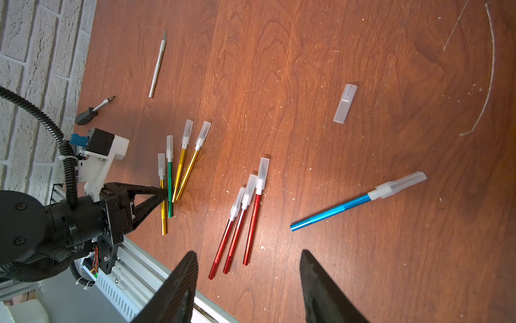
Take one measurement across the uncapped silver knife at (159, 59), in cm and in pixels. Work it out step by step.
Physical size ≈ 13.3 cm
Opposite edges: (150, 97), (166, 31)
Size in the image = sqrt((166 - 150)^2 + (97 - 31)^2) = 68 px
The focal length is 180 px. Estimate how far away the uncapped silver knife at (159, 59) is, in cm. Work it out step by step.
Distance = focal length * physical size / size in the image = 180 * 13.3 / 68 = 35.2 cm
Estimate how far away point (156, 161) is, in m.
0.358
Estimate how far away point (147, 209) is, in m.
0.312
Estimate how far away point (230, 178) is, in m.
0.277
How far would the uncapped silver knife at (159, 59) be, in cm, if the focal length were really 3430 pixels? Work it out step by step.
Distance = focal length * physical size / size in the image = 3430 * 13.3 / 68 = 670.9 cm
